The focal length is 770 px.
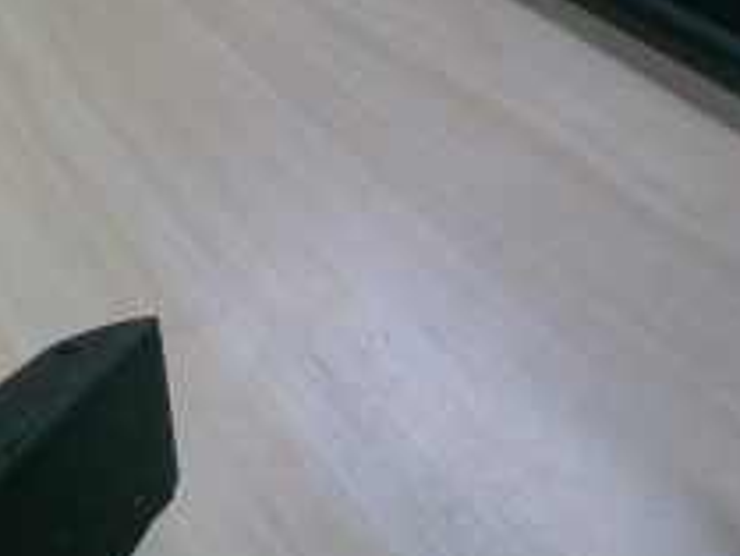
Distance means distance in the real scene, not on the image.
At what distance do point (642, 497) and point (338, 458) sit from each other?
0.171 feet

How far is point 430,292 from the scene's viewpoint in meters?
0.154

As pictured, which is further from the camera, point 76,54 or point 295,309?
point 76,54

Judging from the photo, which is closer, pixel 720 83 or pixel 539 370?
pixel 539 370

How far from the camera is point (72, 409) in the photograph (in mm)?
76

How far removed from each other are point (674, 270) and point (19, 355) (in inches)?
5.12

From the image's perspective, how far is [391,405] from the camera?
0.458 feet

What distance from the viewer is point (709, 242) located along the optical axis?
0.497 ft

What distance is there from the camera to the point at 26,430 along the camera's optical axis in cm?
7.0

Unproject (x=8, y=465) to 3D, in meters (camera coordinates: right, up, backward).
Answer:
(-0.029, -0.016, -0.067)

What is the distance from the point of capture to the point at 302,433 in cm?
13.9

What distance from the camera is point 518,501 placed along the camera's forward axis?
4.94 inches

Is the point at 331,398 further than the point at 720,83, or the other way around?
the point at 720,83

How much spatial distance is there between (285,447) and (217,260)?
4.7 cm

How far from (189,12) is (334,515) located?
0.155m

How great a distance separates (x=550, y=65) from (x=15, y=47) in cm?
14.6

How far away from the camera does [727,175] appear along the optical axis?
162 millimetres

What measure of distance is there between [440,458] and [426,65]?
0.352 ft

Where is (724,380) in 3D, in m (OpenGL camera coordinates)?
(0.064, -0.019, -0.133)

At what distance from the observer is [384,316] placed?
0.152 metres

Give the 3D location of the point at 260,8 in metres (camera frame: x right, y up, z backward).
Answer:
(-0.030, 0.075, -0.222)

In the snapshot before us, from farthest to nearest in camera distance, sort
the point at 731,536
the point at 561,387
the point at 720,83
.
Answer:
the point at 720,83, the point at 561,387, the point at 731,536

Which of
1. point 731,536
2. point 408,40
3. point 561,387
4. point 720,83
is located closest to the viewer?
point 731,536
